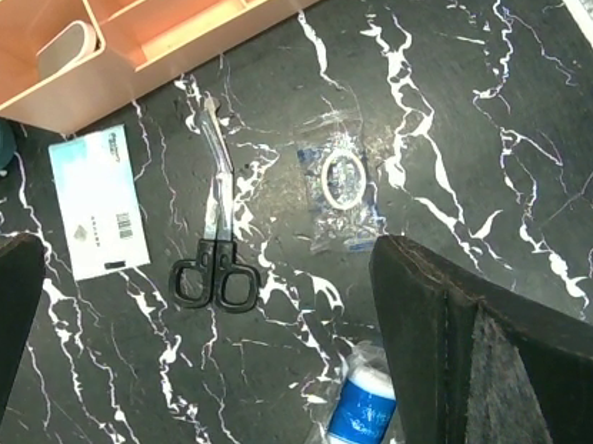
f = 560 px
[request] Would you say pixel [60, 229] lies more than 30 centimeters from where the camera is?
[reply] yes
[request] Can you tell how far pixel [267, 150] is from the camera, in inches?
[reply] 14.9 inches
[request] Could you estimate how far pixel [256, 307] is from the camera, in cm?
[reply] 38.0 centimeters
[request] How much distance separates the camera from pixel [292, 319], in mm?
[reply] 377 millimeters
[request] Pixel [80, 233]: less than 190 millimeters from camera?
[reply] no
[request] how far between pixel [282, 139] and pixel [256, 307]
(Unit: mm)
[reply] 114 millimeters
